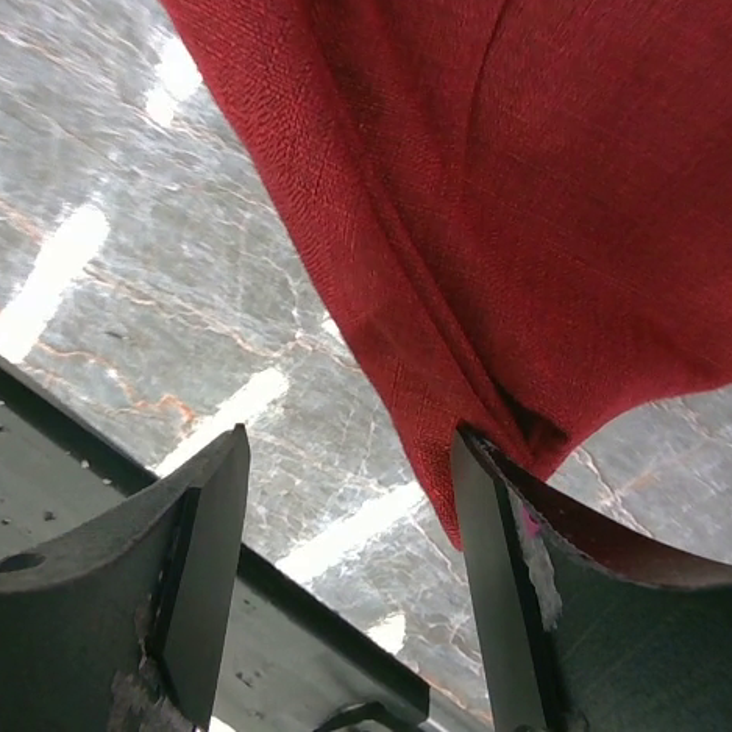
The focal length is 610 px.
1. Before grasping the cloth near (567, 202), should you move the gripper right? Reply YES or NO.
YES.
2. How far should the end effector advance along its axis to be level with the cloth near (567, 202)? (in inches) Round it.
2 in ahead.
